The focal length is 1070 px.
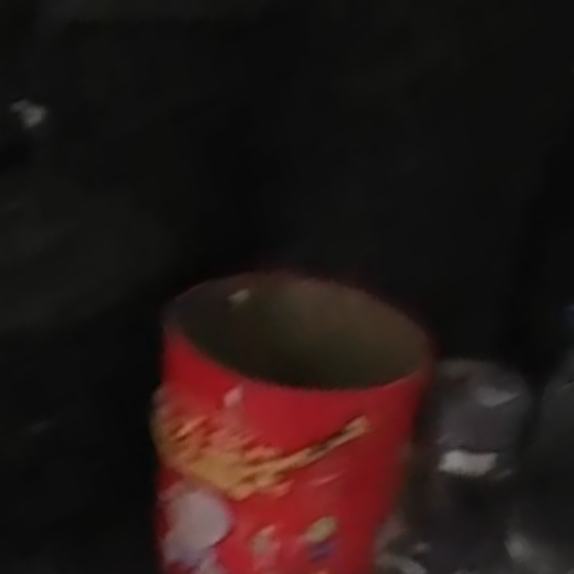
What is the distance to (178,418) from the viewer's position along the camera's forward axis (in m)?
0.68

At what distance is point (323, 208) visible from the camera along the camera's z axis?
0.83 m

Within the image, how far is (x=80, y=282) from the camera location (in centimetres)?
73.7

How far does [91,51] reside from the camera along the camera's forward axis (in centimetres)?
85.4

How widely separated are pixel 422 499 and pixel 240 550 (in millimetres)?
141

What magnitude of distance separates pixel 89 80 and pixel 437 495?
419 mm

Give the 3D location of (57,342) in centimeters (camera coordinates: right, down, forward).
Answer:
(-15.5, 3.8, 72.0)

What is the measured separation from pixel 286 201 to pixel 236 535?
279 mm

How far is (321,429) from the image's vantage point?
65.5 centimetres

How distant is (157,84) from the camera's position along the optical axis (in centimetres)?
85.4

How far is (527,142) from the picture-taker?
819 mm

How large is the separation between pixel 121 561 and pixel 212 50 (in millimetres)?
388

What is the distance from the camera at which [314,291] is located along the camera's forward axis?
0.75m

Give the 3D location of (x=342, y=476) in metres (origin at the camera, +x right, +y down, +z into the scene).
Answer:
(0.036, 0.123, 0.679)

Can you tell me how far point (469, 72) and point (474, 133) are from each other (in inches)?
1.70

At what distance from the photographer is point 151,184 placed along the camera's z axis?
874 mm

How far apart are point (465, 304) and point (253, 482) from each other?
0.725 feet

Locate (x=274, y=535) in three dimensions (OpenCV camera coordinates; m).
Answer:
(-0.008, 0.164, 0.689)
